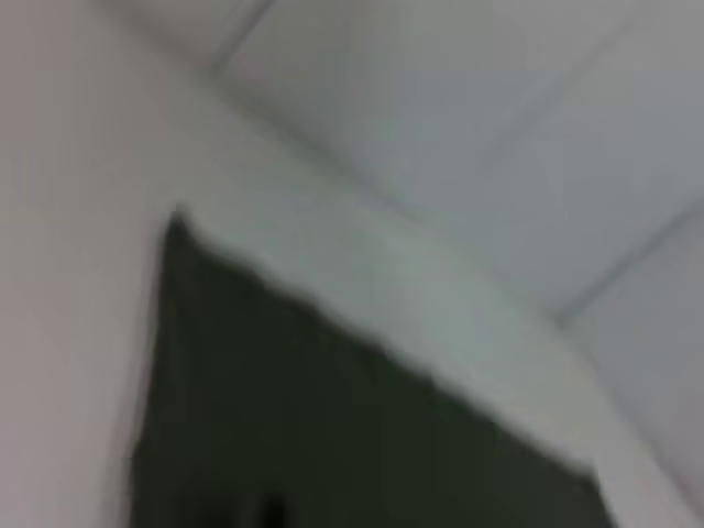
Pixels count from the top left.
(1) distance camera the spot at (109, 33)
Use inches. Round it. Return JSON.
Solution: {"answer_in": 32}
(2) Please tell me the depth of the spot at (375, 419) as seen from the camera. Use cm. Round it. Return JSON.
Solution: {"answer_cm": 52}
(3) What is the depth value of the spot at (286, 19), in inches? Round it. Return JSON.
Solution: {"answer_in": 33}
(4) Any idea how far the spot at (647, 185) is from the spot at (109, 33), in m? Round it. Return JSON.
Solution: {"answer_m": 0.82}
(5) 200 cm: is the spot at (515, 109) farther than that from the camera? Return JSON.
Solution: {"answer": false}
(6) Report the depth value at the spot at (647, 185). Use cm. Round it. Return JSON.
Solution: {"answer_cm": 107}
